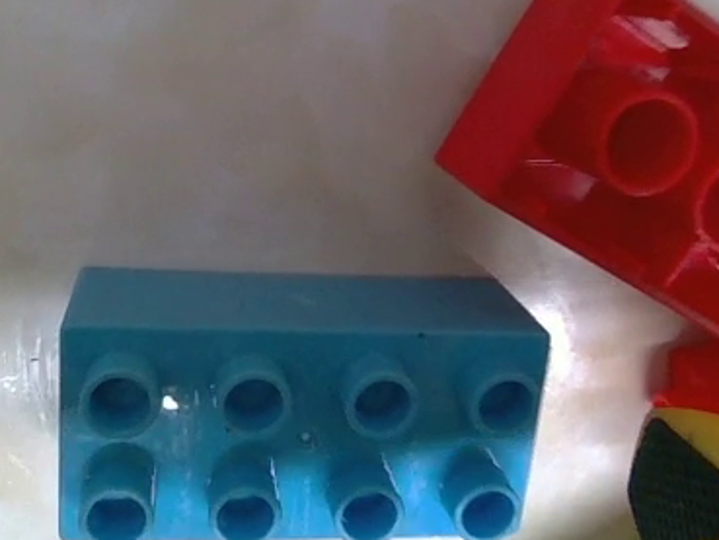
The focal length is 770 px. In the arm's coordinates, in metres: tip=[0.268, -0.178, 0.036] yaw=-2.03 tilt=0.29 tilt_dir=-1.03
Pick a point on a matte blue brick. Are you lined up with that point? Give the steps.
Matte blue brick: pixel (242, 410)
Where the gripper would land: (279, 432)
Error right in the image ~ -0.004 m
Error up in the image ~ 0.003 m
Image right, in the arm's axes = (cos(yaw), sin(yaw)) = (cos(-2.03), sin(-2.03)) = (-0.443, -0.896)
Image up, in the arm's axes = (-sin(yaw), cos(yaw)) = (0.896, -0.443)
Move = error right * image right + error up * image up = -0.004 * (-0.443, -0.896) + 0.003 * (0.896, -0.443) = (0.004, 0.002) m
New position = tip + move = (0.268, -0.178) + (0.004, 0.002) = (0.272, -0.176) m
Distance to move = sqrt(0.004**2 + 0.002**2) = 0.004 m
Lined up (within 0.02 m)? 0.004 < 0.02, so yes
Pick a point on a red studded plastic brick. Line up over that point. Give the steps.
Red studded plastic brick: pixel (628, 127)
Where the gripper would land: (279, 432)
Error right in the image ~ 0.045 m
Error up in the image ~ 0.037 m
Image right, in the arm's axes = (cos(yaw), sin(yaw)) = (cos(-2.03), sin(-2.03)) = (-0.443, -0.896)
Image up, in the arm's axes = (-sin(yaw), cos(yaw)) = (0.896, -0.443)
Move = error right * image right + error up * image up = 0.045 * (-0.443, -0.896) + 0.037 * (0.896, -0.443) = (0.013, -0.057) m
New position = tip + move = (0.268, -0.178) + (0.013, -0.057) = (0.281, -0.235) m
Distance to move = sqrt(0.013**2 + (-0.057)**2) = 0.058 m
Lined up before moving (within 0.02 m)? 0.058 >= 0.02, so no
